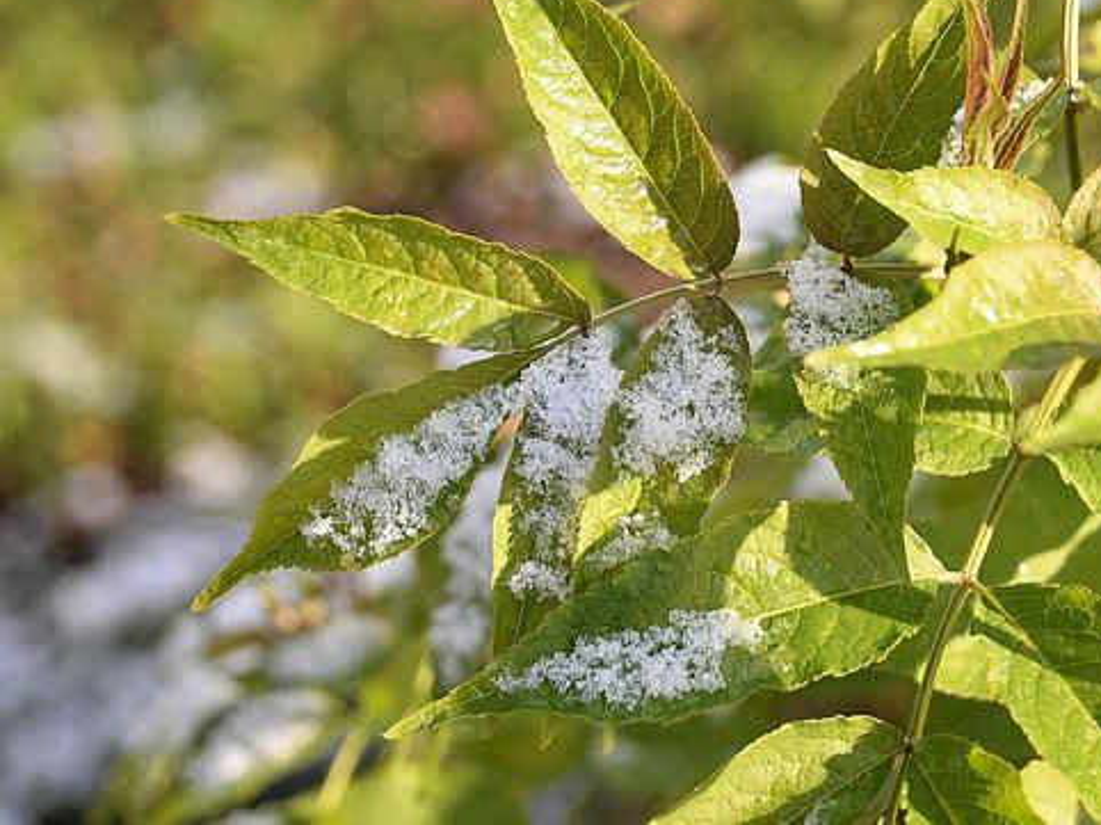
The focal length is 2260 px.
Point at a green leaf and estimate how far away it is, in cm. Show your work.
Pixel: (706, 622)
Opposite edges: (391, 732), (894, 567)
Apparent span = √((894 - 391)² + (732 - 567)²) = 529 px
Real span ≈ 8.0 cm
Depth = focal length × real span / apparent span = 2260 × 8.0 / 529 = 34.2 cm
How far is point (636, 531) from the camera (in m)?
0.350
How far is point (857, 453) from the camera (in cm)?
34.4
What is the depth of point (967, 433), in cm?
37.8
